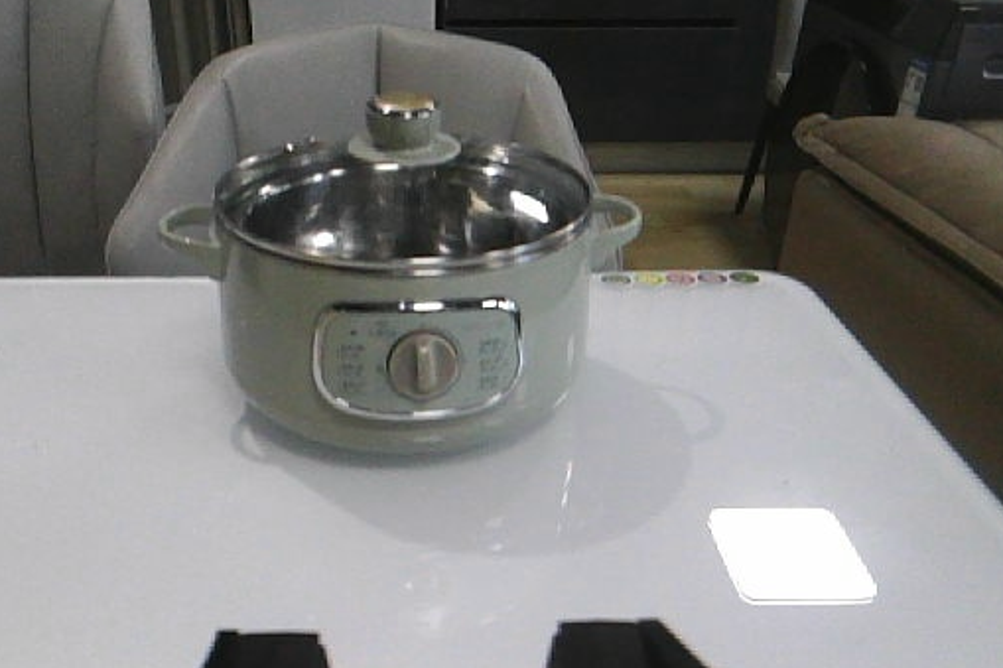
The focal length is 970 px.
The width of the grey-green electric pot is 248 millimeters.
